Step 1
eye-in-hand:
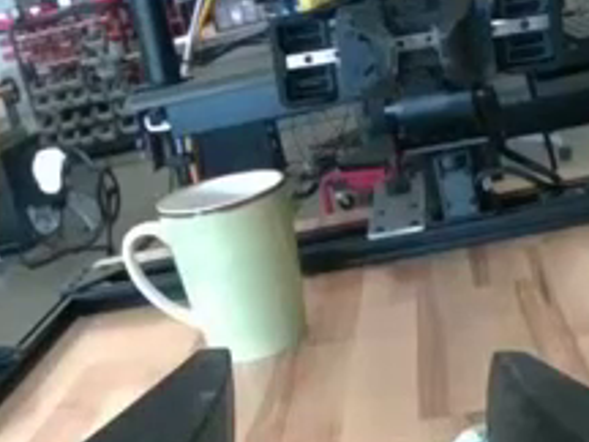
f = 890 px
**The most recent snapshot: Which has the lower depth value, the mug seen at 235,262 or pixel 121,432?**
pixel 121,432

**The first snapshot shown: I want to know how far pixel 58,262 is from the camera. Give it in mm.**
approximately 3132 mm

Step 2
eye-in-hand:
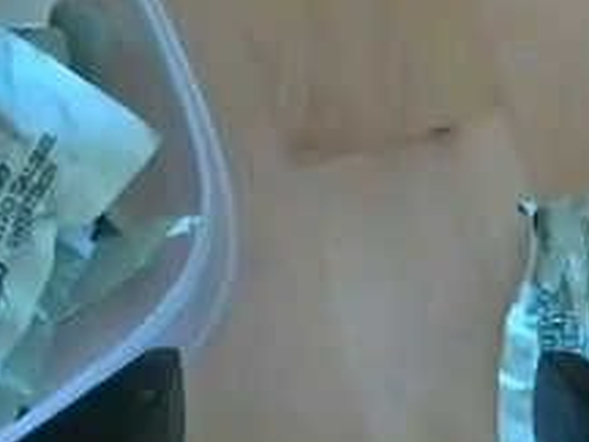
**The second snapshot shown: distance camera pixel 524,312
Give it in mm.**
approximately 152 mm

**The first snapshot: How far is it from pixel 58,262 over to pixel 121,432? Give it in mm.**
approximately 3163 mm

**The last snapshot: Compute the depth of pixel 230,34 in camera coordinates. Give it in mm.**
approximately 172 mm

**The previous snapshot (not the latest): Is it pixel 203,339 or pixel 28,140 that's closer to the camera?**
pixel 203,339

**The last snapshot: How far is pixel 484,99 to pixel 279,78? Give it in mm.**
approximately 39 mm

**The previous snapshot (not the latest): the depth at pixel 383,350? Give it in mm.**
approximately 460 mm

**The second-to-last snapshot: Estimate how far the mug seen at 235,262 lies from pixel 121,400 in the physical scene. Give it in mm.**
approximately 98 mm

